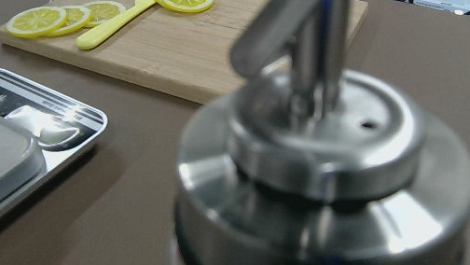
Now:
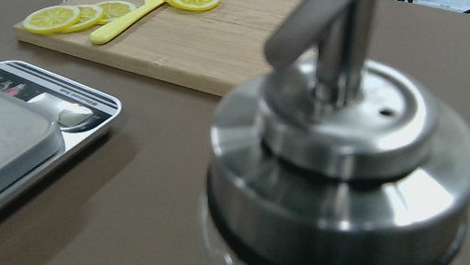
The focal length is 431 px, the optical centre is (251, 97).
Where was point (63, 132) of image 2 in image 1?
[44, 151]
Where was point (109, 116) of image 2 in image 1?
[94, 132]
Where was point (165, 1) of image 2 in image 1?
[156, 2]
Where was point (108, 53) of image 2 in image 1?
[95, 60]
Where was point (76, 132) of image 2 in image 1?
[59, 150]
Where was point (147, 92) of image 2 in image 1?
[136, 103]
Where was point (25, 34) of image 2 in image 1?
[9, 37]
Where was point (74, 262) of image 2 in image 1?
out of view
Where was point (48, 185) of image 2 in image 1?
[28, 208]
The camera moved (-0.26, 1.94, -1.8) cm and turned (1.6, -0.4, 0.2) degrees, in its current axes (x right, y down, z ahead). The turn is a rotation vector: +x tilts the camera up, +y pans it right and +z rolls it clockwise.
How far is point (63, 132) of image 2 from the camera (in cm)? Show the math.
Same point in image 1: (44, 151)
Lens distortion: small
With the camera's turn undone = (44, 151) rotated by (-1.6, 0.4, -0.2) degrees = (47, 164)
Shift in y = 164 - 132 = 32 px
Pixels from centre = 164 - 97 = 67 px
Depth = (focal length * move down - pixels from centre * move ahead) / shift = (431 * 1.94 - 67 * (-1.8)) / 32 = (836.14 - (-120.6)) / 32 = 956.74 / 32 = 29.9 cm
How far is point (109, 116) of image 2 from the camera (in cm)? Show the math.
Same point in image 1: (94, 132)
Lens distortion: small
With the camera's turn undone = (94, 132) rotated by (-1.6, 0.4, -0.2) degrees = (97, 145)
Shift in y = 145 - 116 = 29 px
Pixels from centre = 145 - 97 = 48 px
Depth = (focal length * move down - pixels from centre * move ahead) / shift = (431 * 1.94 - 48 * (-1.8)) / 29 = (836.14 - (-86.4)) / 29 = 922.54 / 29 = 31.8 cm
